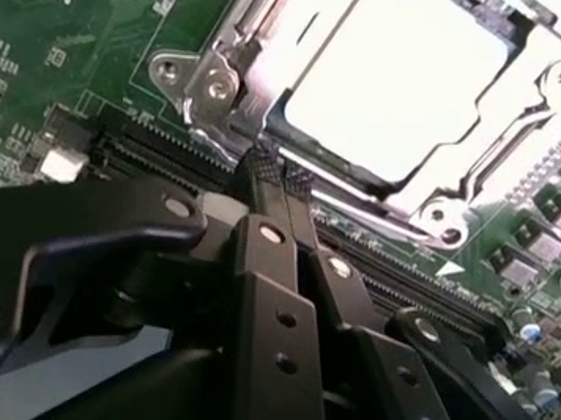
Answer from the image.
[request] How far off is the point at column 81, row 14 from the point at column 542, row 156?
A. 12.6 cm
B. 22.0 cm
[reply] A
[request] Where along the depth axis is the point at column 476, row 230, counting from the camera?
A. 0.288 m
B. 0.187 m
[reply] B
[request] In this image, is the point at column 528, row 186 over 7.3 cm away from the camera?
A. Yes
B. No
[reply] A
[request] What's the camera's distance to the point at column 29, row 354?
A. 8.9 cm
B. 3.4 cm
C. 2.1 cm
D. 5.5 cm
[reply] A
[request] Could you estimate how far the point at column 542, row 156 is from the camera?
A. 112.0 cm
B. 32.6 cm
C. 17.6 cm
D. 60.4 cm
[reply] C
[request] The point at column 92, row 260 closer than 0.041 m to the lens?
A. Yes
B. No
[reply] B
